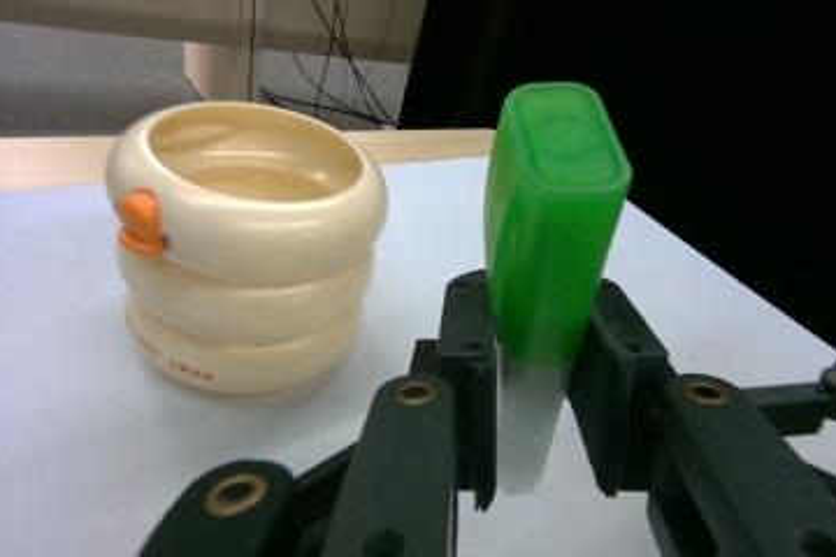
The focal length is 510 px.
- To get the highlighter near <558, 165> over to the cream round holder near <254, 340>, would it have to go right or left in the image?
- Left.
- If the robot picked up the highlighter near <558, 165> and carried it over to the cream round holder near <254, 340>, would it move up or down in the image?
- Down.
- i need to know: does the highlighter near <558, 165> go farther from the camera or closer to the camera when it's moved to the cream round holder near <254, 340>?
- Farther.
